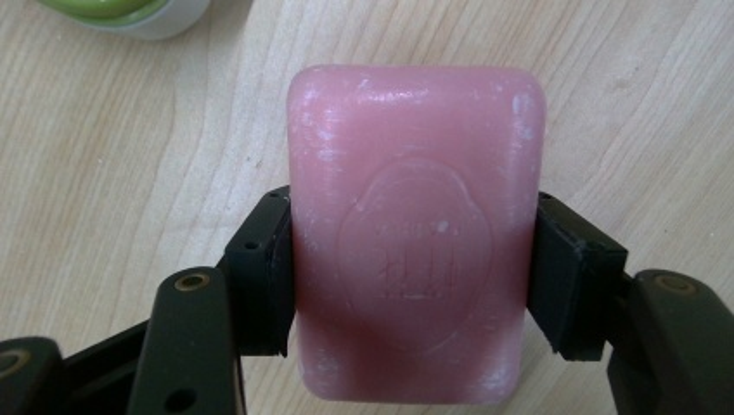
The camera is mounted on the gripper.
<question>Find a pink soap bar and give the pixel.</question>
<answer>x=416, y=251</answer>
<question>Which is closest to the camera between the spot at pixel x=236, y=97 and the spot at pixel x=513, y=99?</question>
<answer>spot at pixel x=513, y=99</answer>
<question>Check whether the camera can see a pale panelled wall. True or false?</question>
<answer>False</answer>
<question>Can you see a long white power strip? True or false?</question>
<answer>False</answer>
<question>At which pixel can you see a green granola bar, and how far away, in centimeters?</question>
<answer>Green granola bar not visible</answer>
